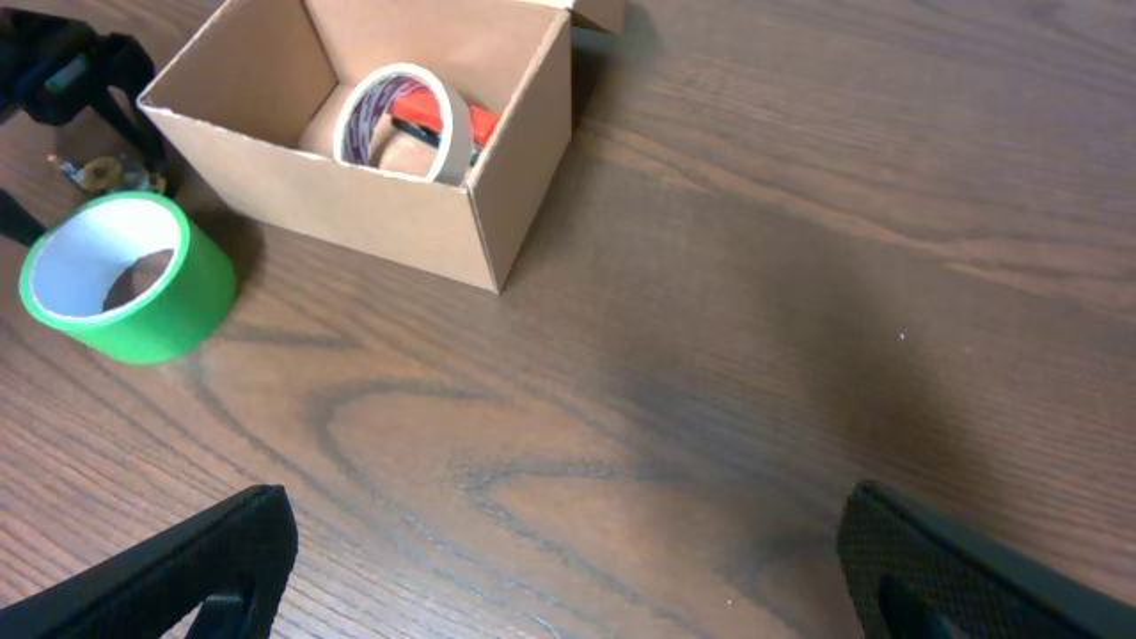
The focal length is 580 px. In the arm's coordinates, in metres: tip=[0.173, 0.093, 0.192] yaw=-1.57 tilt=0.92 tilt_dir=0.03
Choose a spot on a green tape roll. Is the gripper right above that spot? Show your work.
Green tape roll: at (132, 224)
Spot straight below the gripper: (580, 592)
Error right in the picture ~ -0.268 m
Error up in the picture ~ 0.194 m
Picture right, in the arm's axes = (cos(yaw), sin(yaw)) = (cos(-1.57), sin(-1.57)) = (0.001, -1.000)
Picture up, in the arm's axes = (-sin(yaw), cos(yaw)) = (1.000, 0.001)
Move = error right * picture right + error up * picture up = -0.268 * (0.001, -1.000) + 0.194 * (1.000, 0.001) = (0.194, 0.268) m
New position = tip + move = (0.173, 0.093) + (0.194, 0.268) = (0.367, 0.361) m
Distance to move = sqrt(0.194**2 + 0.268**2) = 0.331 m
Lined up (within 0.02 m)? 0.331 >= 0.02, so no
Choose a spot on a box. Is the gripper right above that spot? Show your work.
Box: at (242, 100)
Spot straight below the gripper: (580, 592)
Error right in the picture ~ -0.208 m
Error up in the picture ~ 0.269 m
Picture right, in the arm's axes = (cos(yaw), sin(yaw)) = (cos(-1.57), sin(-1.57)) = (0.001, -1.000)
Picture up, in the arm's axes = (-sin(yaw), cos(yaw)) = (1.000, 0.001)
Move = error right * picture right + error up * picture up = -0.208 * (0.001, -1.000) + 0.269 * (1.000, 0.001) = (0.269, 0.208) m
New position = tip + move = (0.173, 0.093) + (0.269, 0.208) = (0.442, 0.301) m
Distance to move = sqrt(0.269**2 + 0.208**2) = 0.340 m
Lined up (within 0.02 m)? 0.340 >= 0.02, so no
